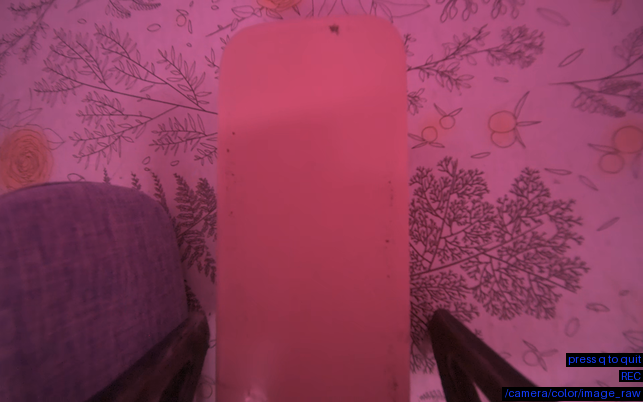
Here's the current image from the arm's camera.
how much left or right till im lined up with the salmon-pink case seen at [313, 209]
2 millimetres to the left
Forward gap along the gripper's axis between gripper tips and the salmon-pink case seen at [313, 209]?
7 millimetres
